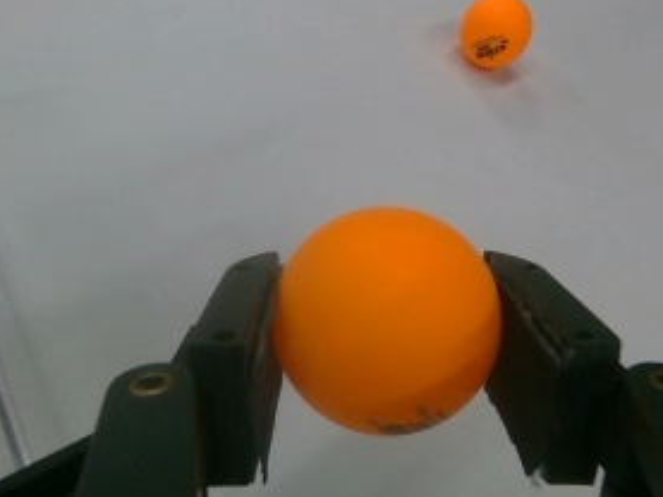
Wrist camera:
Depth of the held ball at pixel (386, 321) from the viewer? 72 millimeters
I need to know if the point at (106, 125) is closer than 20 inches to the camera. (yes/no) yes
